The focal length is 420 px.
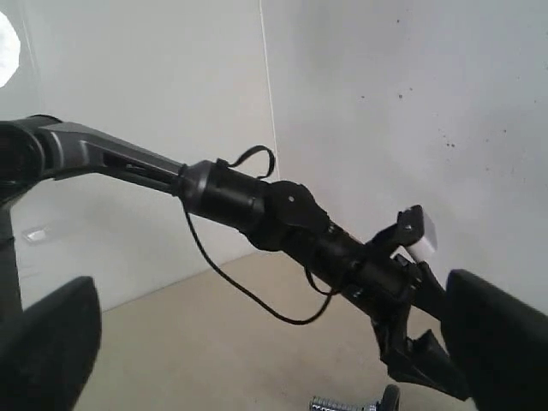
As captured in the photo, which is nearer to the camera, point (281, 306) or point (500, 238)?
point (500, 238)

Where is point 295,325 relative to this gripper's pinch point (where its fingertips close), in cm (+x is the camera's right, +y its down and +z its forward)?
(4.2, 23.4, 69.0)

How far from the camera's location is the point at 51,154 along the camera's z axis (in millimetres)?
393

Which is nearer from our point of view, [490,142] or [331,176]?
[490,142]

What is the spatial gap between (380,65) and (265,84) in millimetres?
379

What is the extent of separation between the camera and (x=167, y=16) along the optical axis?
939mm

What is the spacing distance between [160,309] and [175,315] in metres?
0.05

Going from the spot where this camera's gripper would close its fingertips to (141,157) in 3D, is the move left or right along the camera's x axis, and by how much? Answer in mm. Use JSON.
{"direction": "left", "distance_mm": 141}

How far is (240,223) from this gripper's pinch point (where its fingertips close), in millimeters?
330

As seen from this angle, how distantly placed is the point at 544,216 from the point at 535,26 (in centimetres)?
28.2

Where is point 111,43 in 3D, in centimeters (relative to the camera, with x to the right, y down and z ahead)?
(-32.9, -29.1, 86.8)

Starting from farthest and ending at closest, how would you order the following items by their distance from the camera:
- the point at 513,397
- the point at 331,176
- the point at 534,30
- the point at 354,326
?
1. the point at 331,176
2. the point at 354,326
3. the point at 534,30
4. the point at 513,397

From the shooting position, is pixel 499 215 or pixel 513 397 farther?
pixel 499 215

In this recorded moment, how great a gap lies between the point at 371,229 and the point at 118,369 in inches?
22.90

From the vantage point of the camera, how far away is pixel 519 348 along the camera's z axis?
87 mm

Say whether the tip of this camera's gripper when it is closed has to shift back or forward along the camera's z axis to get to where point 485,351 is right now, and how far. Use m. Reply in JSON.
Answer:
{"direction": "back", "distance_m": 0.021}

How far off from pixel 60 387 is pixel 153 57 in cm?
91.6

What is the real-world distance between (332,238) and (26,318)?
37.3 centimetres

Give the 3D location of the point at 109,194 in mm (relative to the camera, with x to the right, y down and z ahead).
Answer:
(-348, 19, 901)

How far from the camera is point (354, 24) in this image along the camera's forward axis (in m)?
0.88

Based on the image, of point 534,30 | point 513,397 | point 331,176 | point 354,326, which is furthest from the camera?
point 331,176

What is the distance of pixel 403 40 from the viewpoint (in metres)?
0.79

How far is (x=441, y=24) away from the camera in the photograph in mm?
726

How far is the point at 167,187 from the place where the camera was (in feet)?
1.50

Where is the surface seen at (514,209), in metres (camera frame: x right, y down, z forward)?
(0.392, 0.038, 0.692)

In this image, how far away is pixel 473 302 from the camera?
0.338 ft

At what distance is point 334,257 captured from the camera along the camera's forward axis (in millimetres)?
440
